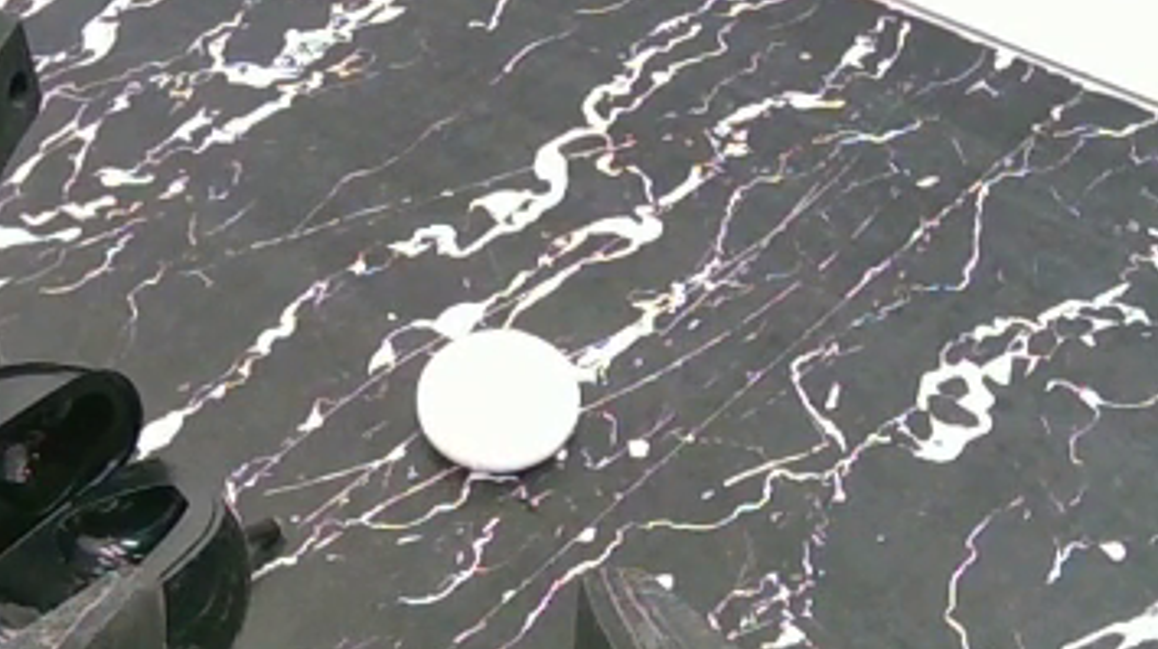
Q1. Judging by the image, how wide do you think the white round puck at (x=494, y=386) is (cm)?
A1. 4.9

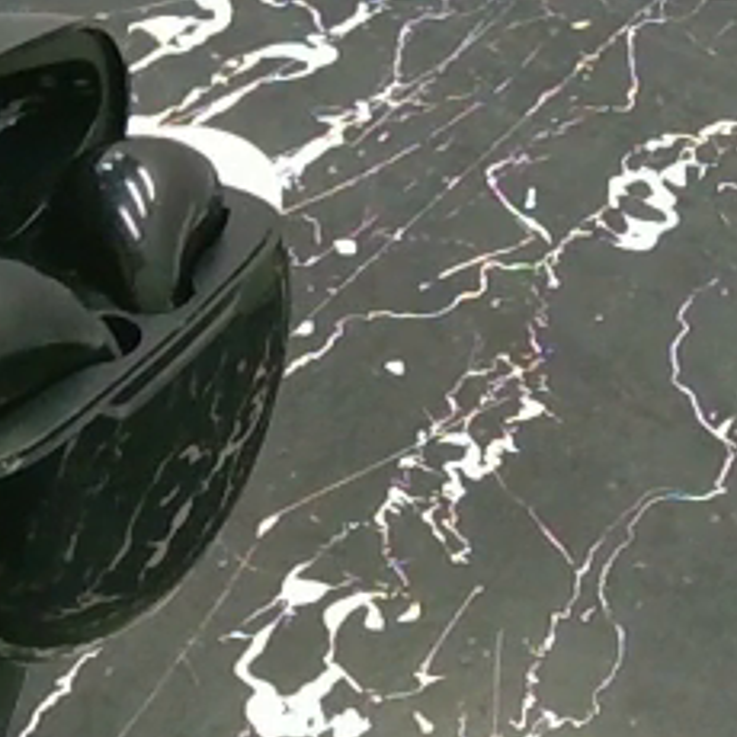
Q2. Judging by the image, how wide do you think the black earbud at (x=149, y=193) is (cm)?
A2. 1.1

